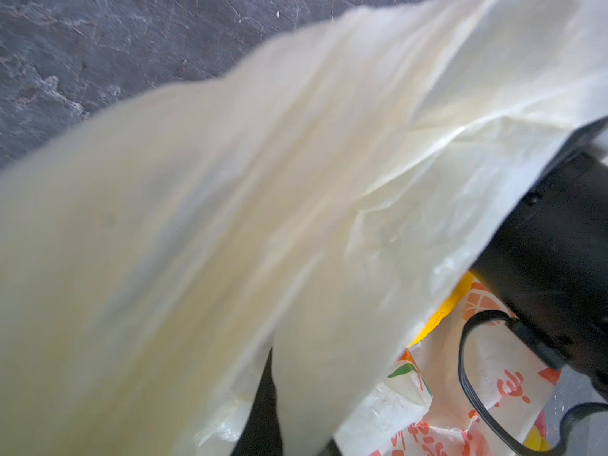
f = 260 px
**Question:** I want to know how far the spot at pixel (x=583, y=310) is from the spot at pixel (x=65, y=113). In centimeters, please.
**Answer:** I'd say 21.1cm.

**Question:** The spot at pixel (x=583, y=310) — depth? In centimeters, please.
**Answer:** Somewhere near 8.0cm.

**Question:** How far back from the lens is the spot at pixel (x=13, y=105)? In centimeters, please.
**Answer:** Around 10.4cm.

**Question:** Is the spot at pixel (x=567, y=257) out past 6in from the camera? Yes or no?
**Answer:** no

